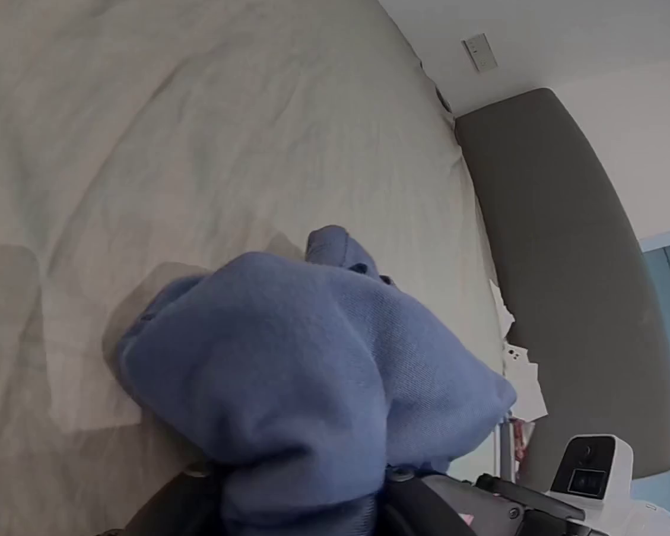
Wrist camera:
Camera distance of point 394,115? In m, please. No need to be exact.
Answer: 0.42
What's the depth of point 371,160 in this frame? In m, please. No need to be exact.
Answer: 0.29
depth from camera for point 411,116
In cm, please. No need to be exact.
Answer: 53
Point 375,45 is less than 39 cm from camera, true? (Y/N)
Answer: N.
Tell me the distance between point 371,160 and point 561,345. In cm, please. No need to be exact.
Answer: 86
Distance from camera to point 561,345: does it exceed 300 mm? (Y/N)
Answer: Y.
